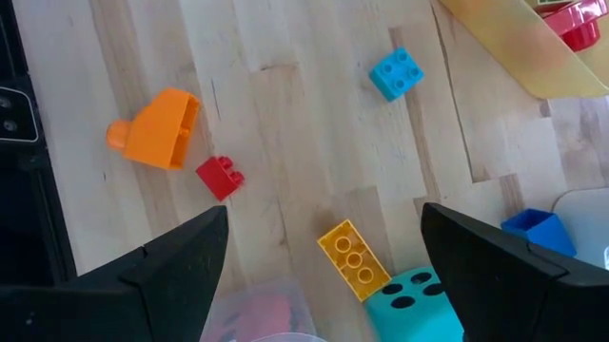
Based on the wrist camera, what up or down move of the end effector aligns it with the teal die, in centimetres? Offset is 11.2 cm down.
Hey, is the small red block located at <219, 178> within 8 cm of your fingertips right now? True or false? false
Is the teal die further left than the gripper is? True or false? false
Along the gripper frame's vertical axis, how far is the yellow block located at <354, 256> from where the gripper points, in centimetres? It's 10.4 cm down.
is it lined up with the blue block located at <397, 73> within 5 cm or not
True or false? false
gripper pushed 10 cm where it points... still short of the orange block located at <163, 128>? True or false? true
Estimate the distance from the fingertips to the yellow bin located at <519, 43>. (Unit: centimetres) That's about 24.9 cm.
